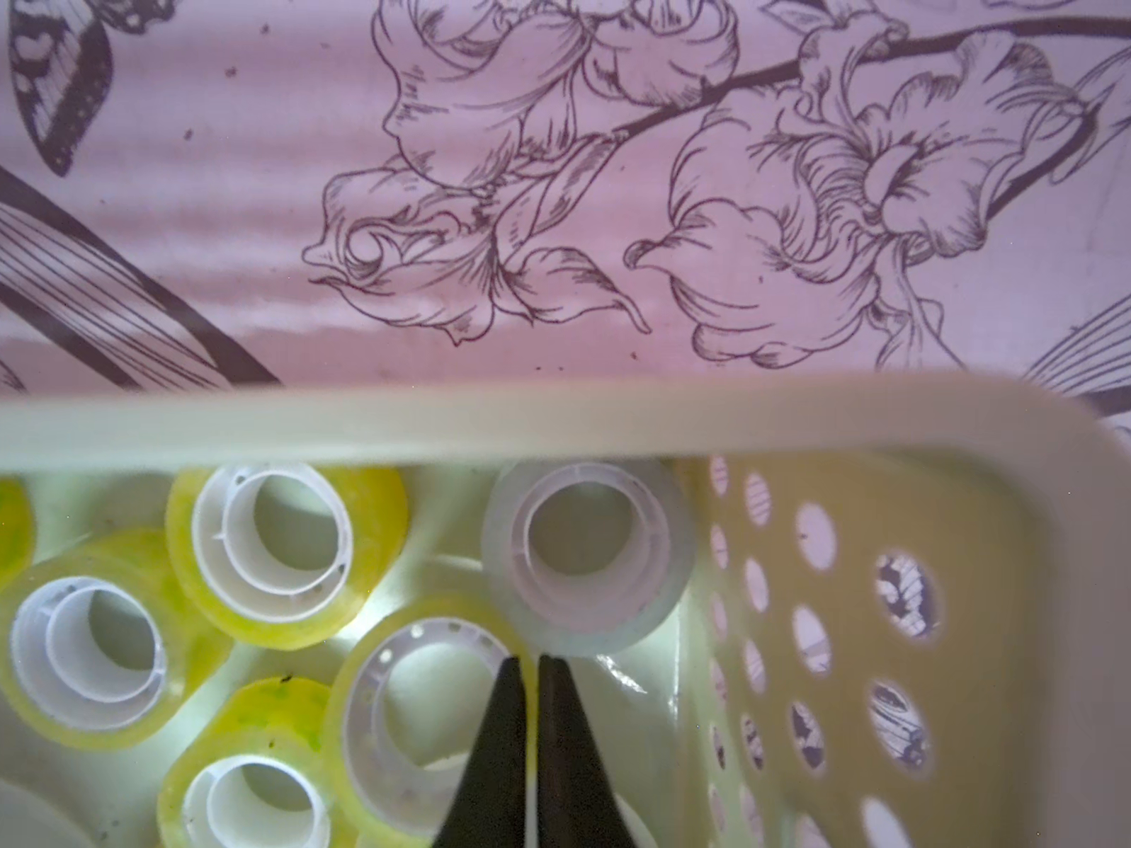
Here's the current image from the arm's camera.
Q1. How much jaw opening does the wide tape roll at [92, 703] require? I need it in centimeters.
A1. 4.7

Q2. What's the camera depth reading for the wide tape roll at [92, 703]? I need it in centimeters.
A2. 11.9

